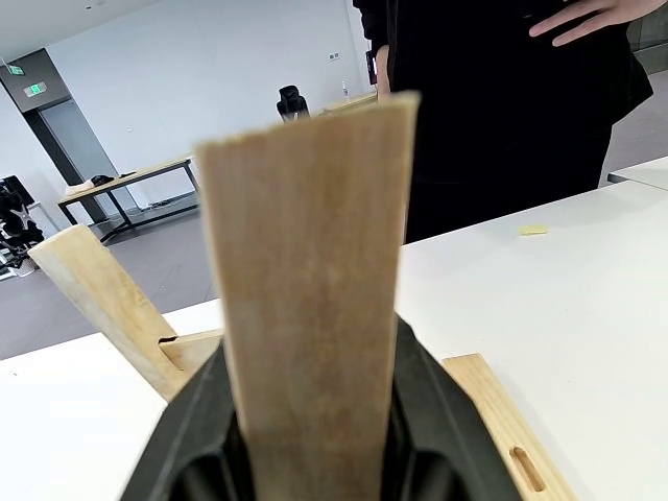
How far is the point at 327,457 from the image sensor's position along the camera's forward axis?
61 millimetres

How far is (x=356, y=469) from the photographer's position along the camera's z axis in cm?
6.2

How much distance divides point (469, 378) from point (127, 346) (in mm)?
273

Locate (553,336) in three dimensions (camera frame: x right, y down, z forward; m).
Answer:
(0.217, 0.055, 0.304)

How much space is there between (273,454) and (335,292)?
3.4cm

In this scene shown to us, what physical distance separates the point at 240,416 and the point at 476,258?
444 millimetres

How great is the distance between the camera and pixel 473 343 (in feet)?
1.060

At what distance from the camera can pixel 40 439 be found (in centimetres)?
39.6

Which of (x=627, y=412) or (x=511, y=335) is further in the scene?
(x=511, y=335)

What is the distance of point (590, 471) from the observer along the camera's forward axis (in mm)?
212

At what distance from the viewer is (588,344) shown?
0.288 meters

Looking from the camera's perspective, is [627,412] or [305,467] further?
[627,412]

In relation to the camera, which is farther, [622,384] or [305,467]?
[622,384]

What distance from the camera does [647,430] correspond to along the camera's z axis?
0.722 feet

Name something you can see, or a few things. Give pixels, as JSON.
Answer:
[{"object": "held leg", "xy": [312, 283]}]

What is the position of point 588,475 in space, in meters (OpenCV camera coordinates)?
(0.176, 0.132, 0.210)

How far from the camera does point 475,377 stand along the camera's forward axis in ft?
0.914

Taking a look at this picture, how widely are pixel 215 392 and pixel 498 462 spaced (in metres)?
0.053
